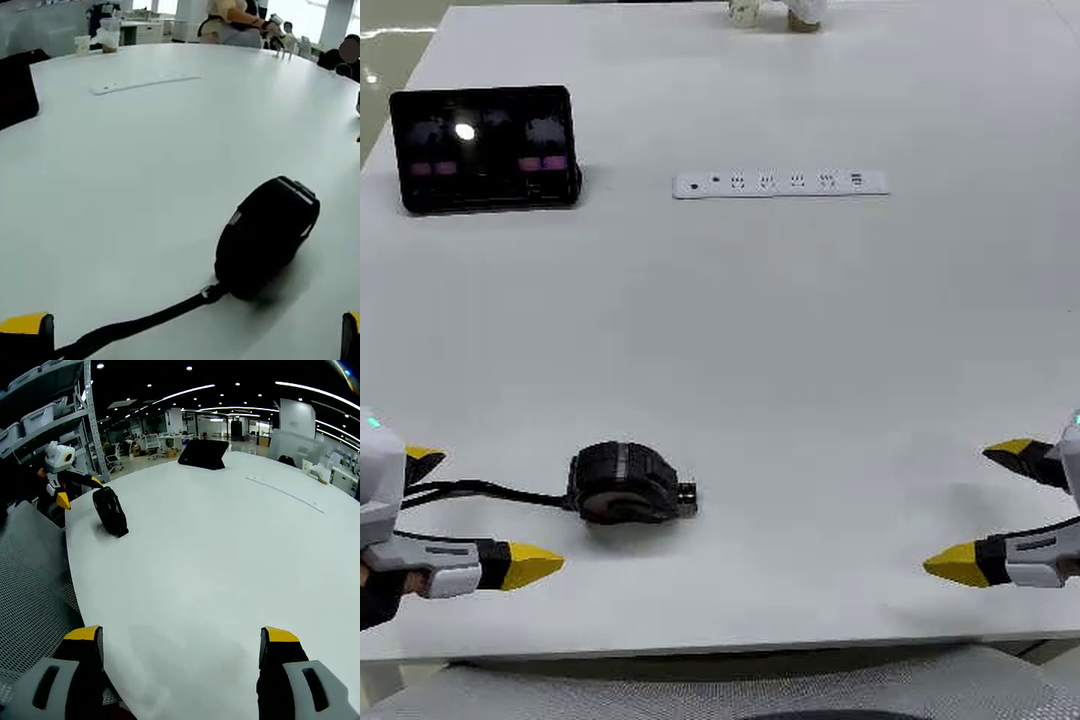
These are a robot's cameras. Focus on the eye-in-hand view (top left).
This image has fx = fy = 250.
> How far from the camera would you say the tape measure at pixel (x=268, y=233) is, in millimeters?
Along the camera's viewing axis, the tape measure at pixel (x=268, y=233) is 144 millimeters out.
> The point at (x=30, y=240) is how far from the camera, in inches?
Along the camera's viewing axis, the point at (x=30, y=240) is 8.0 inches out.
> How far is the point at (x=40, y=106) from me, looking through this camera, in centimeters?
In camera coordinates, the point at (x=40, y=106) has a depth of 44.6 centimeters.
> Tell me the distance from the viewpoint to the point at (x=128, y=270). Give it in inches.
The depth of the point at (x=128, y=270) is 7.6 inches.
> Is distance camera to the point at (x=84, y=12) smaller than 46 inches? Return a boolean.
false
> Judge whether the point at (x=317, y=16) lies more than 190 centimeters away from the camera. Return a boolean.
true
